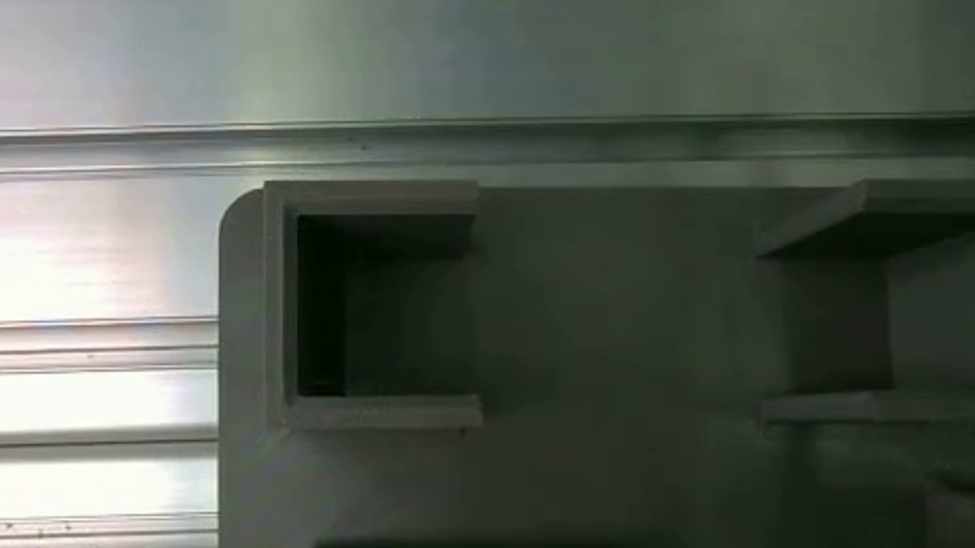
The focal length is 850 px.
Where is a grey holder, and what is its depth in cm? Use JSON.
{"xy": [925, 292], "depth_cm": 15.6}
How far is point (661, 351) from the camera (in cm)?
16.7
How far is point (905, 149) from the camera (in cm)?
17.9
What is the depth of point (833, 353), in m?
0.168
